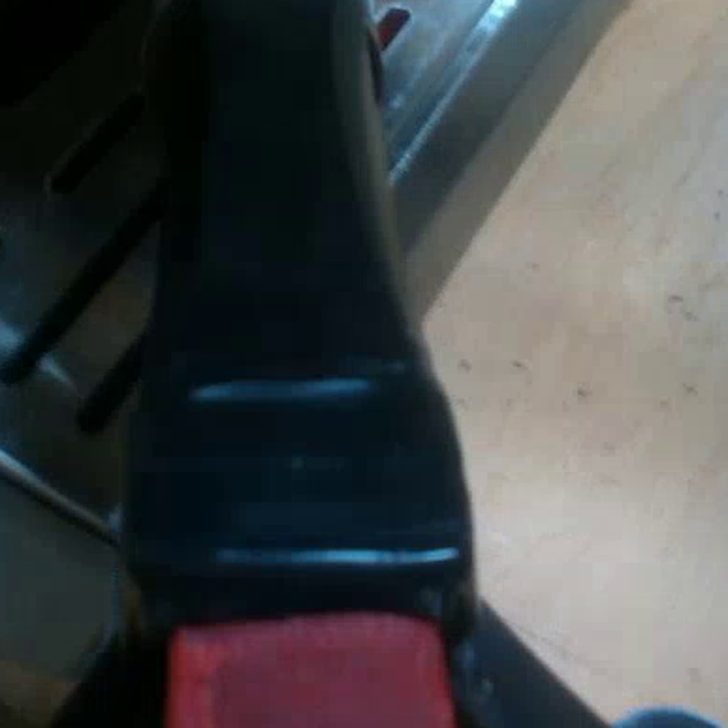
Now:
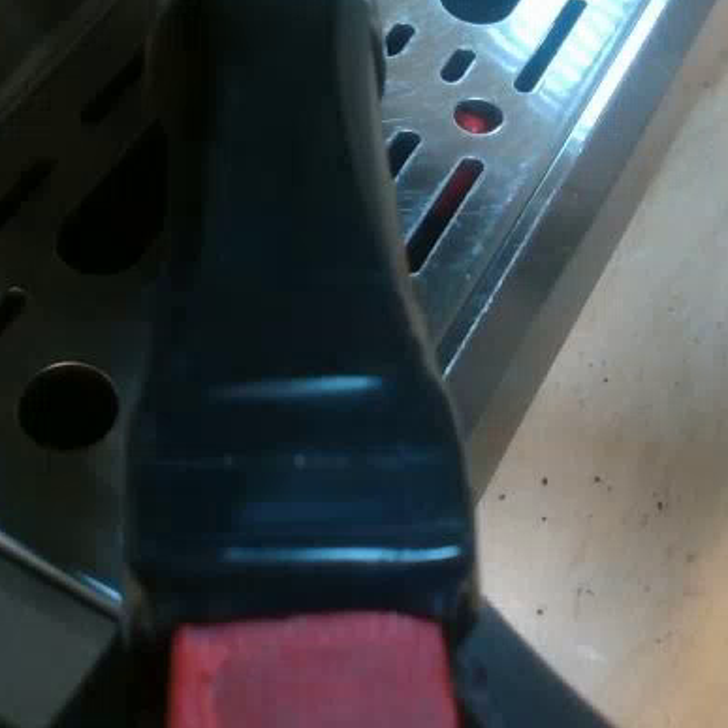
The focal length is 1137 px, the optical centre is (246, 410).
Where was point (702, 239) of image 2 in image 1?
[642, 128]
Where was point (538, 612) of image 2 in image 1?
hidden
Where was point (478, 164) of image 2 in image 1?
[405, 14]
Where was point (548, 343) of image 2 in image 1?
[472, 211]
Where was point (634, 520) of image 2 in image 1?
[554, 406]
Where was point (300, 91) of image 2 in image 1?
moved
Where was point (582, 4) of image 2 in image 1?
out of view
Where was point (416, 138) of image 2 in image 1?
out of view
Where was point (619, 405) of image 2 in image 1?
[546, 291]
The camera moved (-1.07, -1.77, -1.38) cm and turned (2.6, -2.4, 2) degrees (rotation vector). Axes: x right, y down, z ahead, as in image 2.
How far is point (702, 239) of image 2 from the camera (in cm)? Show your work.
Same point in image 1: (642, 128)
Lens distortion: small
With the camera's turn undone = (642, 128) rotated by (-2.6, 2.4, -2) degrees = (682, 164)
Parallax in y = 164 - 239 = -75 px
Pixels from centre = 164 - 410 = -246 px
Depth = (focal length * move down - pixels from centre * move ahead) / parallax = (1137 * (-1.77) - (-246) * (-1.38)) / (-75) = (-2012.49 - 339.48) / (-75) = -2351.97 / (-75) = 31.4 cm
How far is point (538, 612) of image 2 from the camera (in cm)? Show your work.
Same point in image 1: hidden, so can't triangulate
Estimated depth: about 25.8 cm
